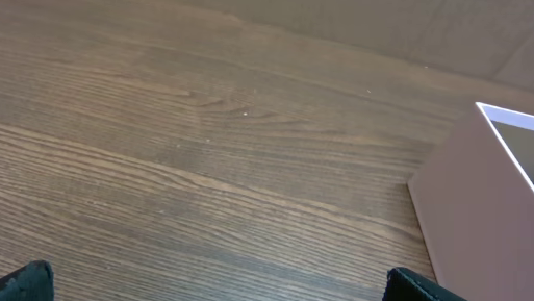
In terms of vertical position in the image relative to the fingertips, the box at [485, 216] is further up.
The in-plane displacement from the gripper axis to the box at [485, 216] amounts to 18.9cm right and 6.9cm down.
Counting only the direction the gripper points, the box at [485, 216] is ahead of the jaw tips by 12.8cm.
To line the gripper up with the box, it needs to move 18.9cm right.
